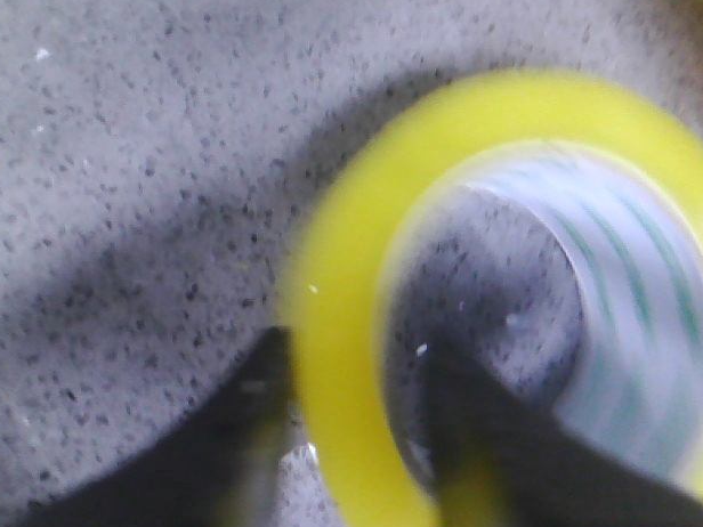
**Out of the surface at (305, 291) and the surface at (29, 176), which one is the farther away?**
the surface at (29, 176)

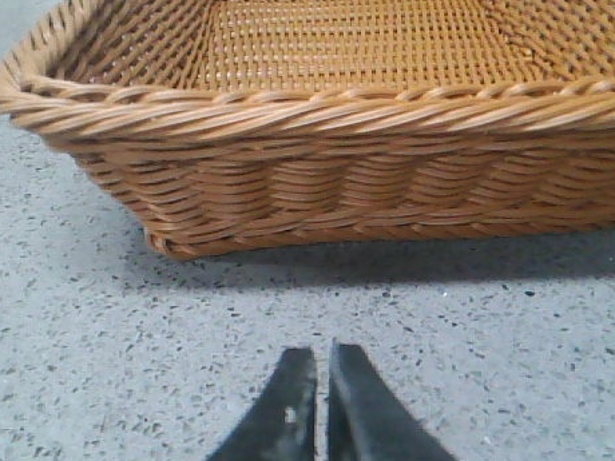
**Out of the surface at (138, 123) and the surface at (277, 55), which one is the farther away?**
the surface at (277, 55)

